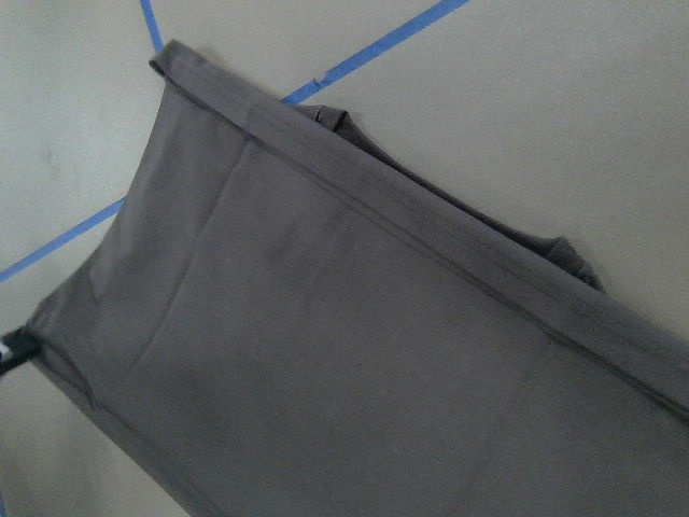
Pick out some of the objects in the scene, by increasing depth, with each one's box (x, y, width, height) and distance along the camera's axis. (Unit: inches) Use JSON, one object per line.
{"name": "blue tape", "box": [140, 0, 23, 53], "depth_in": 17.1}
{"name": "blue tape", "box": [0, 198, 125, 85], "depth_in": 18.1}

